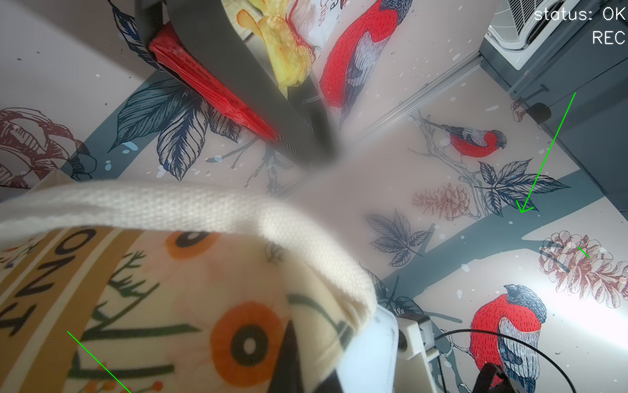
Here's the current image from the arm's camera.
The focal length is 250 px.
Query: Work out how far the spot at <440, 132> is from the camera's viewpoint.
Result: 860 millimetres
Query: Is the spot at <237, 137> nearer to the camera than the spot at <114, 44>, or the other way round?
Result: the spot at <114, 44>
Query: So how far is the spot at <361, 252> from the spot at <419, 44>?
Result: 614 millimetres
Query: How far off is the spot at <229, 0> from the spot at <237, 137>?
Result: 401 millimetres
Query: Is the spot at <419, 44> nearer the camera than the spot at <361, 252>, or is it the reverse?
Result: the spot at <419, 44>
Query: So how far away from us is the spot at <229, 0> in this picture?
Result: 174 millimetres
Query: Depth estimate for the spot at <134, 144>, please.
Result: 411 millimetres
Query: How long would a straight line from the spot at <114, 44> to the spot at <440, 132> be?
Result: 891 millimetres
